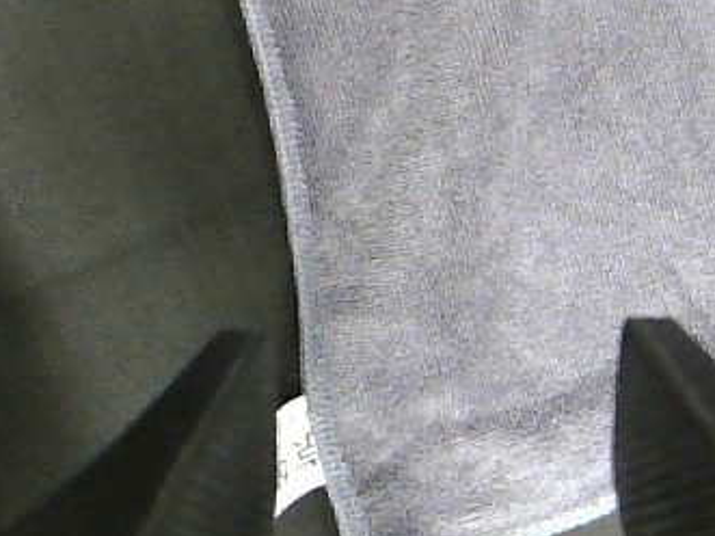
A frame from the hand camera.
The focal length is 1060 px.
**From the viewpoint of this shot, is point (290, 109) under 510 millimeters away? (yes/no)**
Yes

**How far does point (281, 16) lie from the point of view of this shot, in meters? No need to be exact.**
0.25

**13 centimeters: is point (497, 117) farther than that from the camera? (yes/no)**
Yes

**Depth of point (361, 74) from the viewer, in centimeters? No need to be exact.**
26

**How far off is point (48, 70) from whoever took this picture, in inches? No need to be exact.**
10

